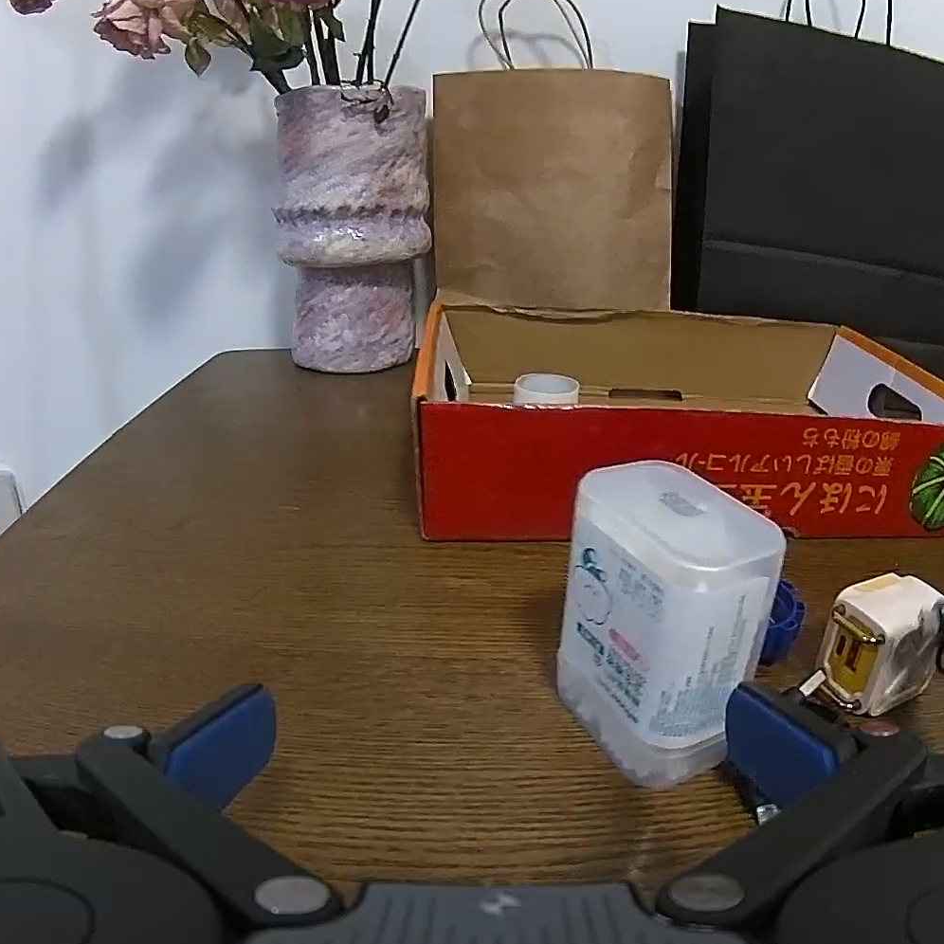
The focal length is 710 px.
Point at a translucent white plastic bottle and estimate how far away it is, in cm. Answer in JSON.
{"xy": [672, 563], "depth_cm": 17.6}
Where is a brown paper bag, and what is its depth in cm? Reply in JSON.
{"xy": [551, 166], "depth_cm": 53.8}
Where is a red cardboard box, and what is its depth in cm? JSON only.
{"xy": [840, 440], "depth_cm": 31.7}
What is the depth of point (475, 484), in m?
0.321
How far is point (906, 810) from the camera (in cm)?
8.0
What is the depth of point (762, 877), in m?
0.062
